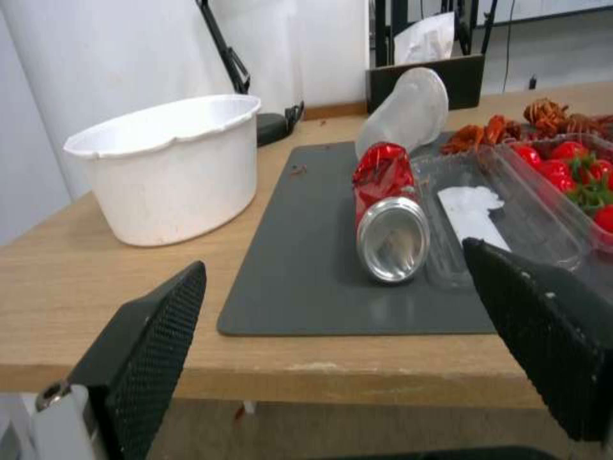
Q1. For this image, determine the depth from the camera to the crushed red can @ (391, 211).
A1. Approximately 0.229 metres.

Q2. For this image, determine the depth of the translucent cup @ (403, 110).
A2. Approximately 0.437 metres.

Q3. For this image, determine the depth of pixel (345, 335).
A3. Approximately 0.218 metres.

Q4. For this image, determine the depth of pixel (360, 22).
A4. Approximately 0.687 metres.

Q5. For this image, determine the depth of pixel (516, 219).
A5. Approximately 0.284 metres.

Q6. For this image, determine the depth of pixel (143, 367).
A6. Approximately 0.077 metres.

